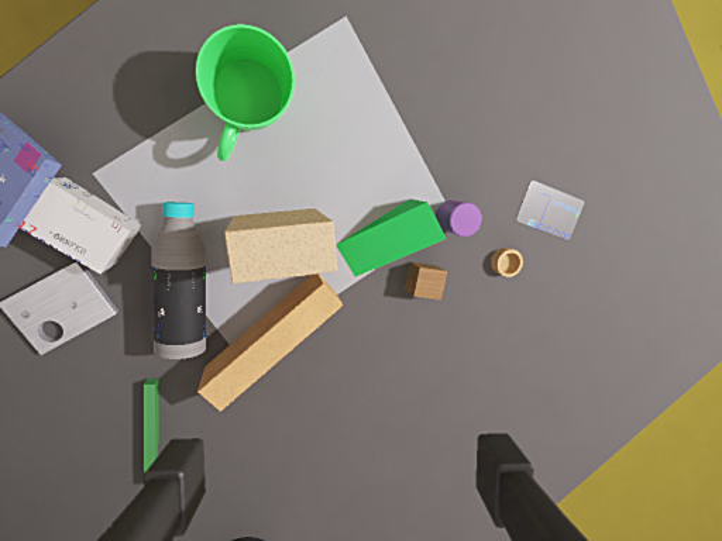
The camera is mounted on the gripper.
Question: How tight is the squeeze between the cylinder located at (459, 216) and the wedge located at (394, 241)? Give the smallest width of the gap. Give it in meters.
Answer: Approximately 0.014m.

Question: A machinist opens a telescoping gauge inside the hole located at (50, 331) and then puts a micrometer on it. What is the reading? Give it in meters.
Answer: Approximately 0.024m.

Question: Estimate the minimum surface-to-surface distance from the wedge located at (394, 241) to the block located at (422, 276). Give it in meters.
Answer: Approximately 0.021m.

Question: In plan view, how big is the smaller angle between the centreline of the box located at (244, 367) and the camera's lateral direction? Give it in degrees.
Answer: Approximately 39 deg.

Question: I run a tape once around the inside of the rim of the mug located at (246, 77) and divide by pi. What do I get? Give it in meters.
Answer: Approximately 0.078m.

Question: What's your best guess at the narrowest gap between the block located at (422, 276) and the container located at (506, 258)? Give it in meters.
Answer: Approximately 0.075m.

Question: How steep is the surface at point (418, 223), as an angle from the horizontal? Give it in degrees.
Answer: Approximately 28 deg.

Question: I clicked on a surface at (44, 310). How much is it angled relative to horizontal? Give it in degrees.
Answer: Approximately 0 deg.

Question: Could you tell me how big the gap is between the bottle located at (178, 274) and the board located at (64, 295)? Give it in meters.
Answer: Approximately 0.043m.

